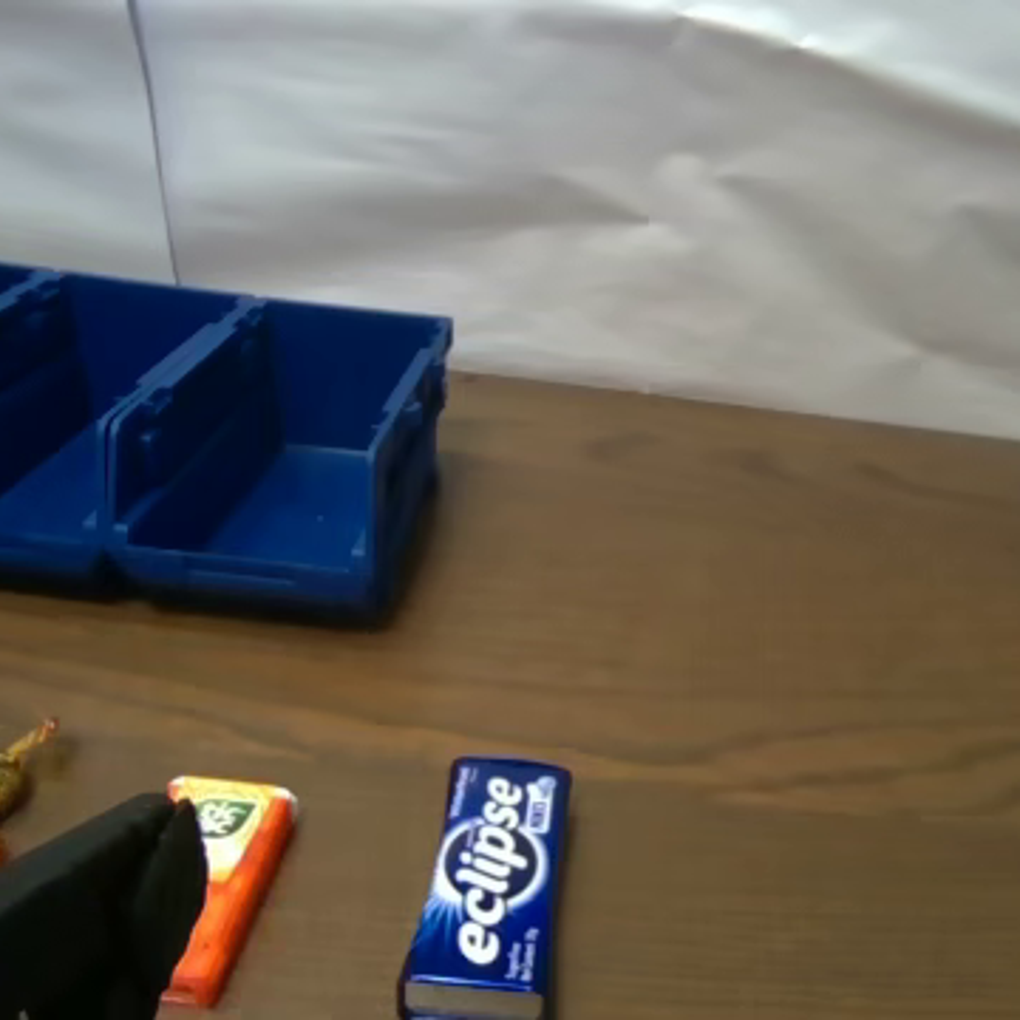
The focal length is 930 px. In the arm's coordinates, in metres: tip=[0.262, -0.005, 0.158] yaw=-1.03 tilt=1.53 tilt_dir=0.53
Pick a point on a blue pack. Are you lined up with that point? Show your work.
Blue pack: at (483, 950)
Spot straight below the gripper: below the picture
Offset right in the picture ≈ -0.026 m
Offset up in the picture ≈ 0.080 m
Picture right, in the arm's axes = (cos(yaw), sin(yaw)) = (cos(-1.03), sin(-1.03)) = (0.515, -0.857)
Picture up, in the arm's axes = (-sin(yaw), cos(yaw)) = (0.857, 0.515)
Move = offset right * picture right + offset up * picture up = -0.026 * (0.515, -0.857) + 0.080 * (0.857, 0.515) = (0.055, 0.063) m
New position = tip + move = (0.262, -0.005) + (0.055, 0.063) = (0.317, 0.058) m
Length of the move = sqrt(0.055^2 + 0.063^2) = 0.084 m
Lined up (within 0.02 m)? 0.084 >= 0.02, so no
